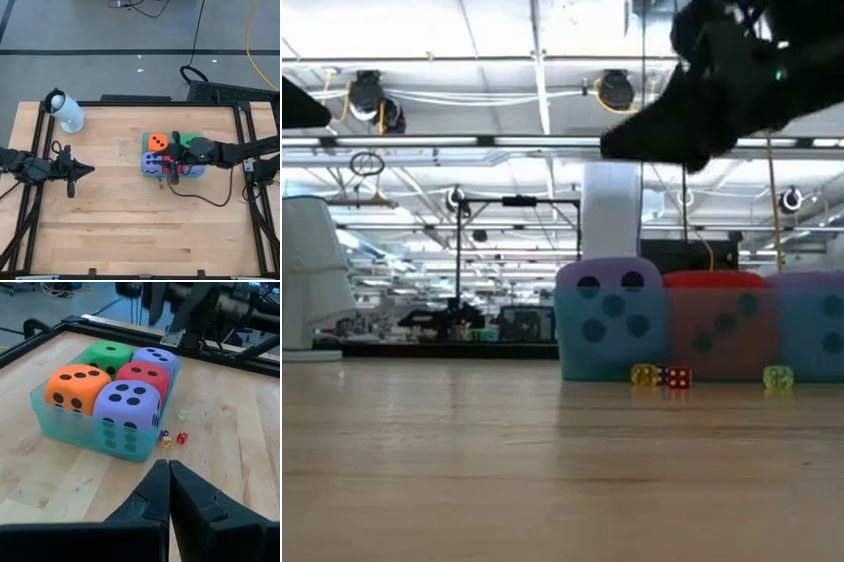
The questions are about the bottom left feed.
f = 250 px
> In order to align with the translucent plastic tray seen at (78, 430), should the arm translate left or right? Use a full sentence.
To center on the translucent plastic tray seen at (78, 430), the arm must translate left.
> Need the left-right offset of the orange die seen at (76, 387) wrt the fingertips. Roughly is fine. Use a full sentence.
Centering the tool tip on the orange die seen at (76, 387) calls for a sideways translation of 10 cm left.
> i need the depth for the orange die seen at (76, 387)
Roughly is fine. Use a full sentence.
From the viewpoint of this photo, the orange die seen at (76, 387) is 34 cm away.
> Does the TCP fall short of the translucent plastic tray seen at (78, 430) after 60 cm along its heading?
no
